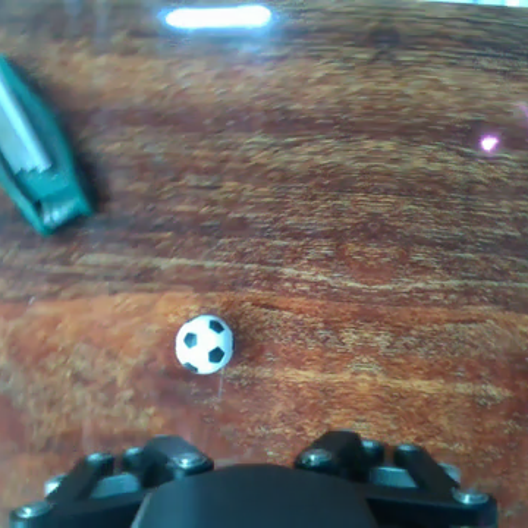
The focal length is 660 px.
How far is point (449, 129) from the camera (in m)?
0.421
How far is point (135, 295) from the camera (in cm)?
42.1
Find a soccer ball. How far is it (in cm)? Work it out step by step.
Position in the image: (204, 336)
Opposite edges: (204, 316), (204, 373)
Size in pixels = 373 - 316 = 57 px
True size ≈ 3.4 cm
Distance from the camera = focal length × true size / size in pixels = 660 × 3.4 / 57 = 39.4 cm
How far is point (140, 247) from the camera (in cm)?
42.0
